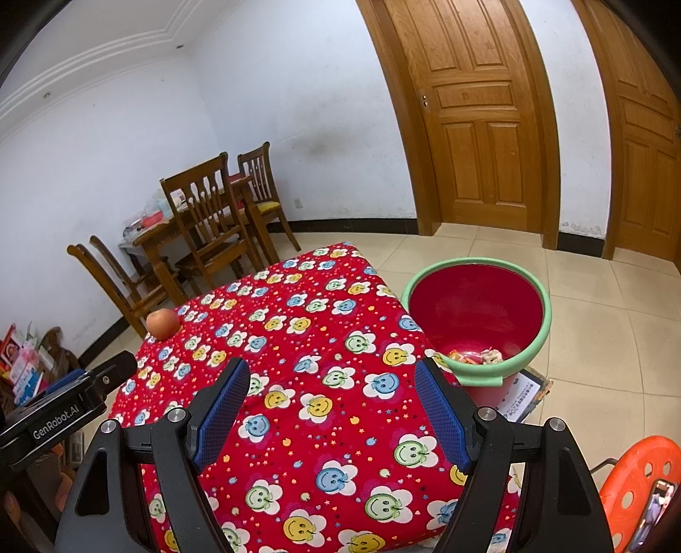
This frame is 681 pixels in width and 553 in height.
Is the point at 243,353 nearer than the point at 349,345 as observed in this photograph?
No

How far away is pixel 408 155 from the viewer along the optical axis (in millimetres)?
1465

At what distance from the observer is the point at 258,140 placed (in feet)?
6.847

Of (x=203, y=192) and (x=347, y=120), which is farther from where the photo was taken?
(x=347, y=120)

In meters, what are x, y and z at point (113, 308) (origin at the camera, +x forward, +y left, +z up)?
(1.895, 2.165, -0.169)

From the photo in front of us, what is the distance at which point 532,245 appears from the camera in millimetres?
1294

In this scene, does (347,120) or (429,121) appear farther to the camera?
(347,120)

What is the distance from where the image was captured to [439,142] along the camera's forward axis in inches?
58.33

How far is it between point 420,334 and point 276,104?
2220 millimetres

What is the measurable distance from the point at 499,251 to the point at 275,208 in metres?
1.541

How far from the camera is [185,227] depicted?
3.811ft

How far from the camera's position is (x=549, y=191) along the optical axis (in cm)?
104.1

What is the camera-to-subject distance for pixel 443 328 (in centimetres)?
52.3

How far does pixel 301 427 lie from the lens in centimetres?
24.6

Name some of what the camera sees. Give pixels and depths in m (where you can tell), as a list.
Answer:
- orange plastic stool (638,488)
- paper (521,394): 0.423 m

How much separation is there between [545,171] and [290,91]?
1.880m

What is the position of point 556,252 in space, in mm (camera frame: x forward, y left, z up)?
(1158, -1343, 233)

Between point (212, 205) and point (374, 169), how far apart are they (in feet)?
3.617
